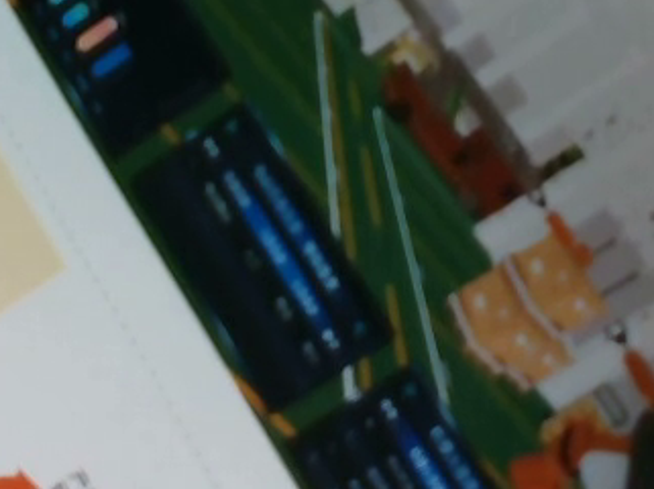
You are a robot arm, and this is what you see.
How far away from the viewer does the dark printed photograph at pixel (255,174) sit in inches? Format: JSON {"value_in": 5.8}
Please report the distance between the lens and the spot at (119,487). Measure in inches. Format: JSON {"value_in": 5.9}
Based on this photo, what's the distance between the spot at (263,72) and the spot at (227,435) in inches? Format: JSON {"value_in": 1.7}
